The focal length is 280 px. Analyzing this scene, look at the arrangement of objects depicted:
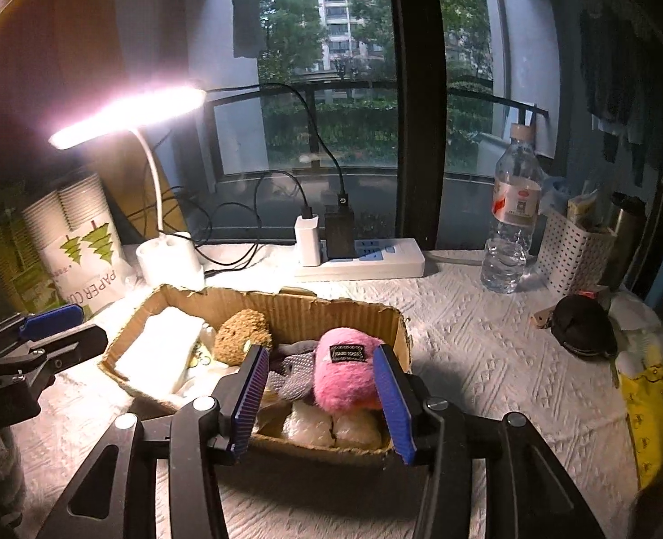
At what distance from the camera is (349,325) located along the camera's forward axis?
246 mm

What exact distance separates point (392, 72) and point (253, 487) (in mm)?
580

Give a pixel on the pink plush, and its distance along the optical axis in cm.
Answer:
(347, 375), 16.7 cm

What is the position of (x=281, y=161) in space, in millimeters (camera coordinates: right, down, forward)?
(-91, -200, 476)

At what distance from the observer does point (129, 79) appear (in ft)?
0.961

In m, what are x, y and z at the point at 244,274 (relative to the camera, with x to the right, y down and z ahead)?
(-0.131, 0.007, 0.406)

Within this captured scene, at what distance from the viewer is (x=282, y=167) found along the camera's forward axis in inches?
18.94

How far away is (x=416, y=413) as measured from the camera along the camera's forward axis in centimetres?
7.1

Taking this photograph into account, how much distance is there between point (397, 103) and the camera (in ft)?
1.352

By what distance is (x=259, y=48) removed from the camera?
1.215 ft

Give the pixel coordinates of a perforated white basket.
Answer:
(576, 249)

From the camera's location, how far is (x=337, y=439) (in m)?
0.170

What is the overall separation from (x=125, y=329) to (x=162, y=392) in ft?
0.294

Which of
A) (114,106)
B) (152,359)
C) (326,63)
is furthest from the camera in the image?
(326,63)

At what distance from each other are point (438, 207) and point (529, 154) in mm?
210

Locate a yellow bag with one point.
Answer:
[647,416]

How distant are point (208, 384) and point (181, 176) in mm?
411

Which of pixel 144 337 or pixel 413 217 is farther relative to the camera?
pixel 413 217

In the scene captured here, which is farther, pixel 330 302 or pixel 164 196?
pixel 164 196

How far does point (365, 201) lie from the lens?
1.696 feet
